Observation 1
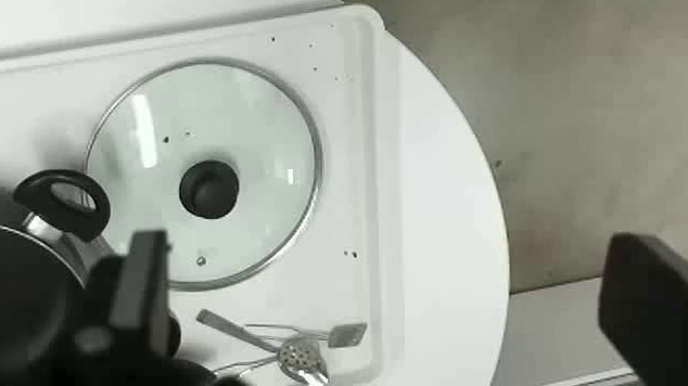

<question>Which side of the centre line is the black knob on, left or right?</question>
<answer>Left.</answer>
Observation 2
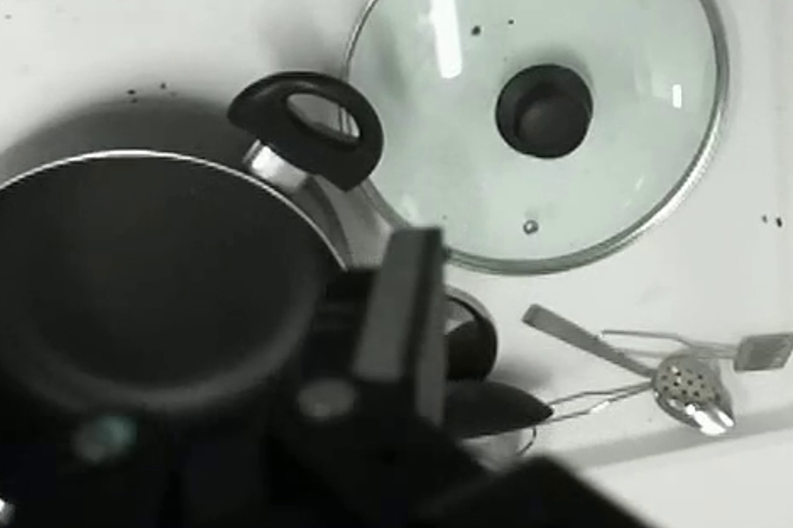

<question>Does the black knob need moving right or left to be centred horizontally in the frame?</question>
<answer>Left.</answer>
